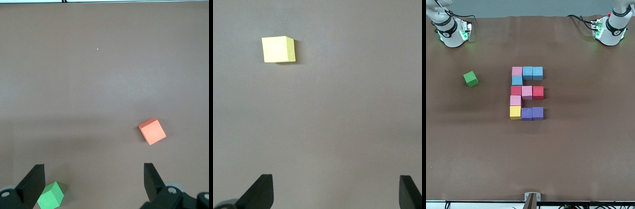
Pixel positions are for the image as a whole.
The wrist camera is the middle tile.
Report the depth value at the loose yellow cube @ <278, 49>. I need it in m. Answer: about 0.525 metres
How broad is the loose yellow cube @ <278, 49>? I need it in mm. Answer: about 80 millimetres
